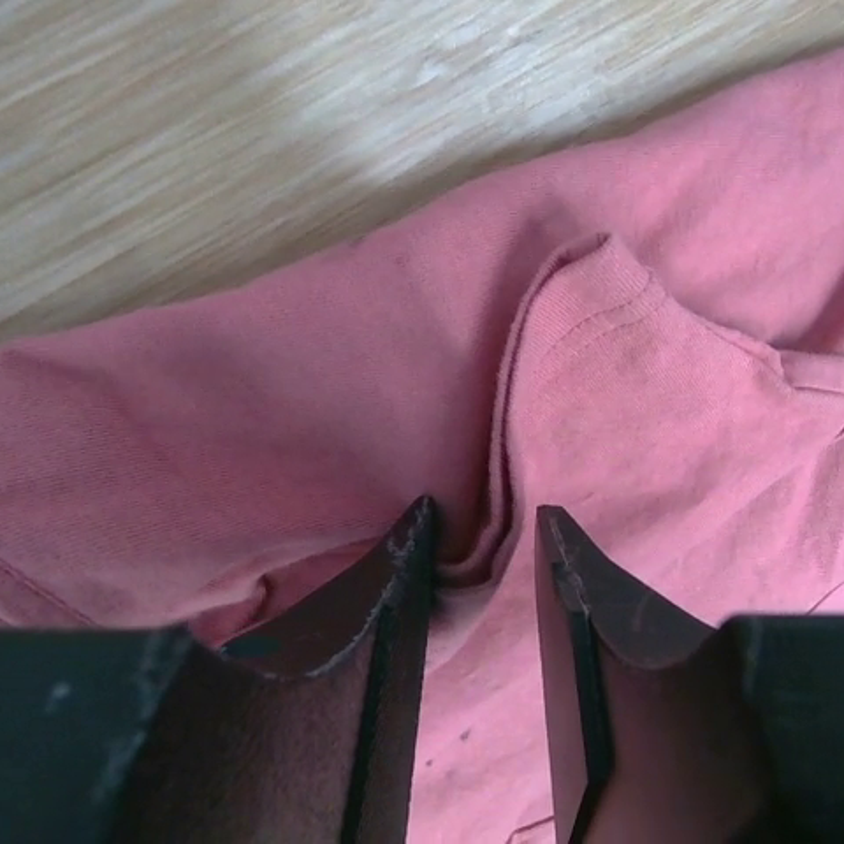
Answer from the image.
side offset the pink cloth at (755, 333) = Right 6.4 cm
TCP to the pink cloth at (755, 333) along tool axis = 4.1 cm
